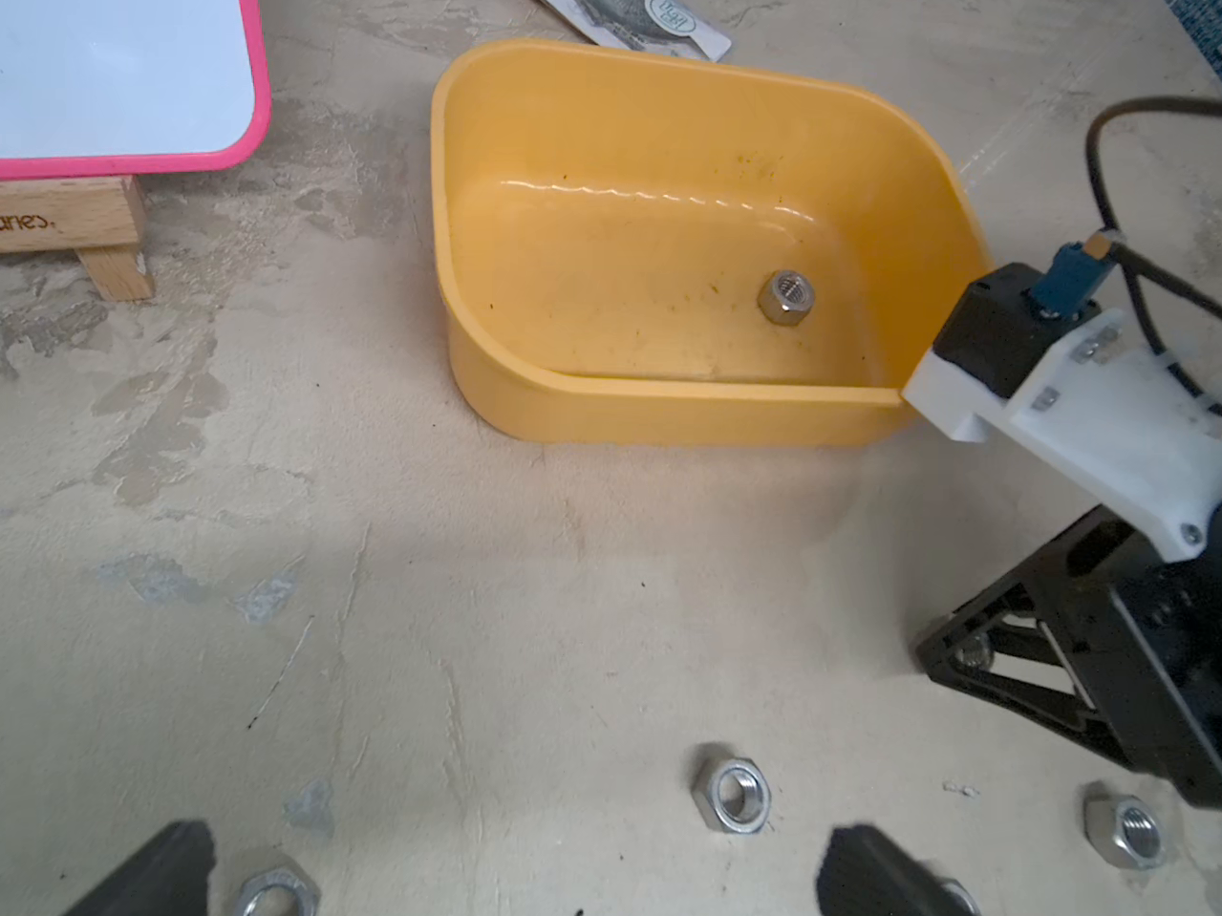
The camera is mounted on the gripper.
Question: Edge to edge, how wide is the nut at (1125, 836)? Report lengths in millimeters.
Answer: around 32 mm

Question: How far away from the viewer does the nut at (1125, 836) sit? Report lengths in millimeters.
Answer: around 258 mm

